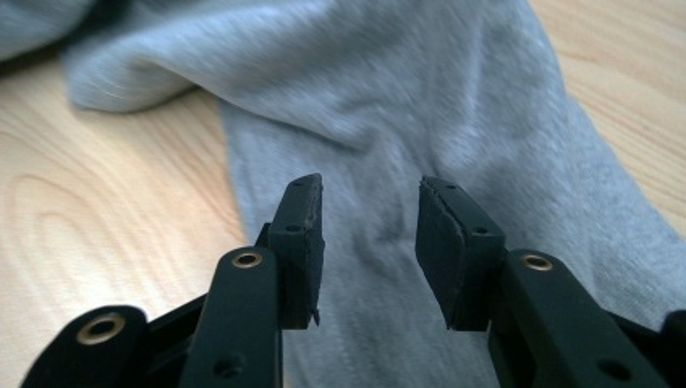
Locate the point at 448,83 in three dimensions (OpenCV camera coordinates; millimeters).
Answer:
(34, -35, 111)

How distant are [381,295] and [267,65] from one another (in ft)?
0.277

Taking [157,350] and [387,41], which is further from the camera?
[387,41]

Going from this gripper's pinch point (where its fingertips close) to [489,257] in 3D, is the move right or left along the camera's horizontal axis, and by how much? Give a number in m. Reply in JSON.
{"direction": "right", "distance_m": 0.021}

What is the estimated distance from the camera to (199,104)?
149 millimetres

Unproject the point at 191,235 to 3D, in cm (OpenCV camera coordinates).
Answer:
(-5.3, 1.5, 12.3)

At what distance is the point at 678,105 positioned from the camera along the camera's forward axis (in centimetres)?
15.9

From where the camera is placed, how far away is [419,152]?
106mm

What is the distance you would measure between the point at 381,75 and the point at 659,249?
0.102m

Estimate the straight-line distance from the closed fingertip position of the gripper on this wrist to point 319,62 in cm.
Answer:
5.5

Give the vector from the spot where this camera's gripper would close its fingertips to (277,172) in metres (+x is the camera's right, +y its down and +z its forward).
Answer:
(-0.030, -0.014, 0.002)

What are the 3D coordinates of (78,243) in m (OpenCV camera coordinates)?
(-0.091, 0.017, 0.121)

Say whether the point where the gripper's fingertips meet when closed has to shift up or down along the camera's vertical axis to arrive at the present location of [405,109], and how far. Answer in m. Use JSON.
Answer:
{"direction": "up", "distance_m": 0.034}

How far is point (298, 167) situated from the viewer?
0.375 feet

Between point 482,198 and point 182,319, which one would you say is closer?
point 182,319

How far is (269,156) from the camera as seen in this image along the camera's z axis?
117 millimetres

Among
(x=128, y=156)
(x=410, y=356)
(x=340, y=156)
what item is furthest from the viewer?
(x=128, y=156)

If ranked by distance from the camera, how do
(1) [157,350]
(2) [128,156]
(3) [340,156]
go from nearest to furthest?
(1) [157,350] < (3) [340,156] < (2) [128,156]

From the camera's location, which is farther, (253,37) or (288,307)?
(253,37)

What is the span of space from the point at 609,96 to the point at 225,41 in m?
0.168

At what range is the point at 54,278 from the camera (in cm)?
11.5

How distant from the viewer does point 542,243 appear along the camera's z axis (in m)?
0.094

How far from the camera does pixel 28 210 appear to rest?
4.94 inches

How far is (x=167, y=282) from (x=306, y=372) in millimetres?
58

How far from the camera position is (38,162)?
13.5cm

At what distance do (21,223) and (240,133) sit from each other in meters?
0.084

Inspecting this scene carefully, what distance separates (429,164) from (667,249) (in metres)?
0.079
